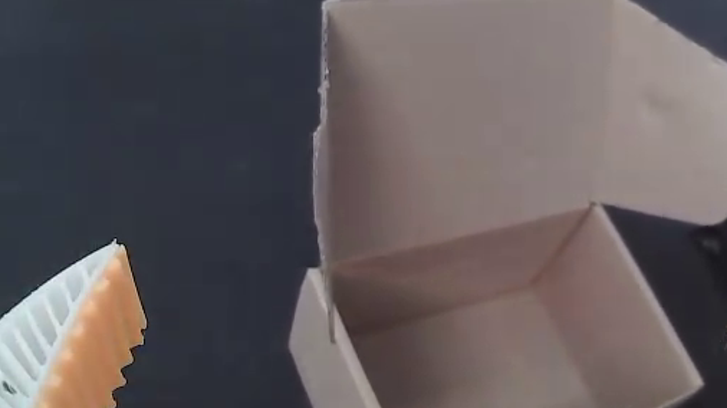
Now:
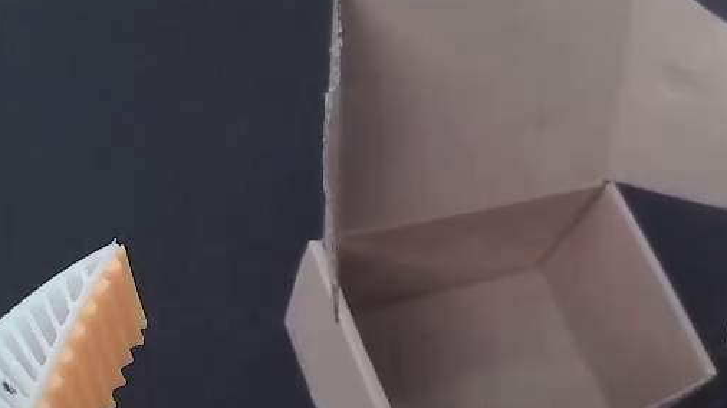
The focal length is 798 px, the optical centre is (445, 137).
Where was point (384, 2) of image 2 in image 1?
[370, 42]
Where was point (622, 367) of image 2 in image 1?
[614, 380]
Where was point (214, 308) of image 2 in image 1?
[220, 334]
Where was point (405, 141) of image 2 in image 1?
[395, 172]
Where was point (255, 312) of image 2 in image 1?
[259, 337]
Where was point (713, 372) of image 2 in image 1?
[700, 383]
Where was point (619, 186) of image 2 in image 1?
[606, 207]
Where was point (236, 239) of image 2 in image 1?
[239, 268]
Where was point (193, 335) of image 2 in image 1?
[200, 360]
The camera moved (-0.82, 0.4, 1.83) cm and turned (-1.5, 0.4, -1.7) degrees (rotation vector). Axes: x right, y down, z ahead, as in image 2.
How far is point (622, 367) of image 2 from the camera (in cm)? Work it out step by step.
Match in image 1: (614, 380)
Lens distortion: too large to triangulate
Depth by eye ≈ 42.3 cm
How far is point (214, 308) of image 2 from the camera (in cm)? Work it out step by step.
Match in image 1: (220, 334)
Lens distortion: too large to triangulate
Depth by eye ≈ 40.1 cm
